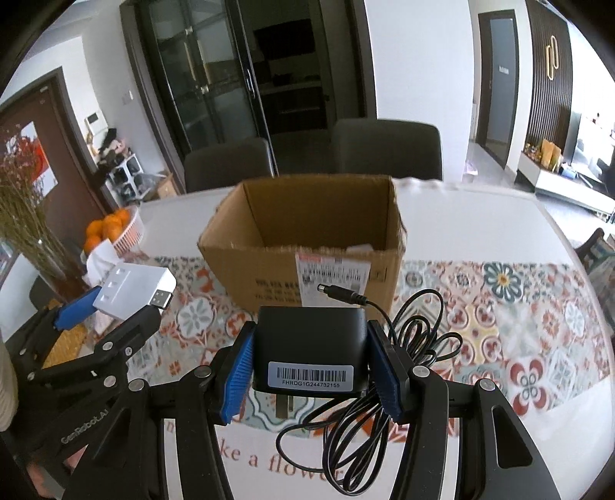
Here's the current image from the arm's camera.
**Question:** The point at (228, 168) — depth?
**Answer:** Roughly 70.8 cm from the viewpoint.

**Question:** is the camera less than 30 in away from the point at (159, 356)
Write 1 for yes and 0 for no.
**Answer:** 1

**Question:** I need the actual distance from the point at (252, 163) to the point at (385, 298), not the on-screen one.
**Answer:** About 61.2 cm.

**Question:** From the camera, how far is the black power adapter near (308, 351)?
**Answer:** Close to 9.9 cm.

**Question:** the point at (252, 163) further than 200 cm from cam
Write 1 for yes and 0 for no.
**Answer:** 0

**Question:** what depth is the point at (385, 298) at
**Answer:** Maybe 26.4 cm.

